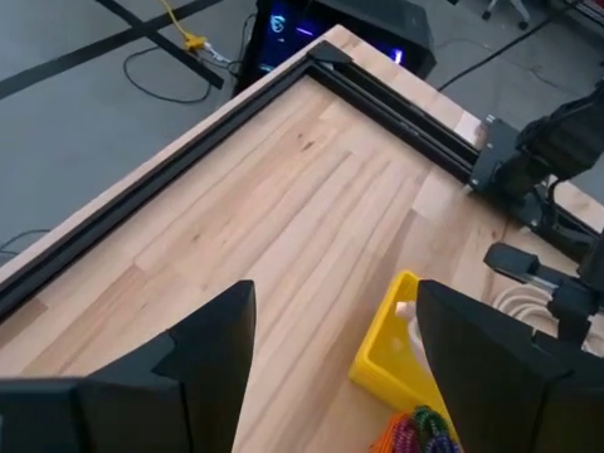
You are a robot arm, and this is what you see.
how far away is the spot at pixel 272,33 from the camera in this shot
1.26 metres
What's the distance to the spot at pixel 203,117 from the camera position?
1.73 metres
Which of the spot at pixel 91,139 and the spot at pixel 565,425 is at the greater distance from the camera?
The spot at pixel 91,139
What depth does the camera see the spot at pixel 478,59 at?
2.91 metres
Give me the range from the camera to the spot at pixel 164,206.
0.44 metres
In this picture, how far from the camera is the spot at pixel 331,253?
0.48 metres
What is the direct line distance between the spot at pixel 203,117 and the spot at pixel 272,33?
0.58 metres
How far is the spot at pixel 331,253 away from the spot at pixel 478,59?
2.99 metres
